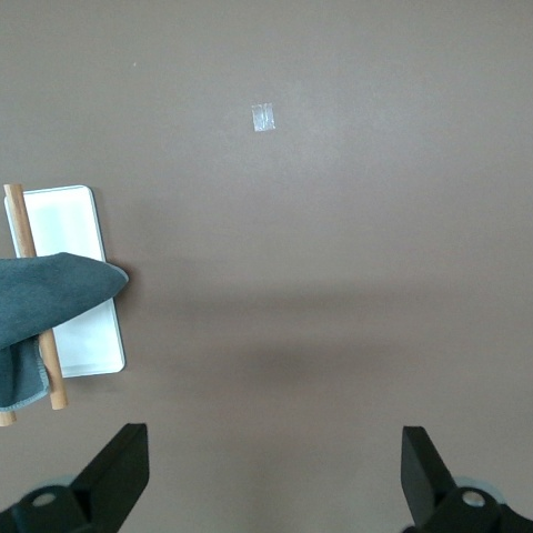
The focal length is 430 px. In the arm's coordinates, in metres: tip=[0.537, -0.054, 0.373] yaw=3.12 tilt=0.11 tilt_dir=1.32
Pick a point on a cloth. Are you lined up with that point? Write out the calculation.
Cloth: at (1, 300)
Where the gripper would land: (303, 263)
Offset right in the picture ≈ -0.287 m
Offset up in the picture ≈ -0.007 m
Picture right, in the arm's axes = (cos(yaw), sin(yaw)) = (cos(3.12), sin(3.12)) = (-1.000, 0.022)
Picture up, in the arm's axes = (-sin(yaw), cos(yaw)) = (-0.022, -1.000)
Move = offset right * picture right + offset up * picture up = -0.287 * (-1.000, 0.022) + (-0.007) * (-0.022, -1.000) = (0.287, 0.001) m
Goal = tip + move = (0.537, -0.054) + (0.287, 0.001) = (0.824, -0.053) m
Distance to move = sqrt(0.287^2 + 0.001^2) = 0.287 m
Lined up (within 0.02 m)? 0.287 >= 0.02, so no
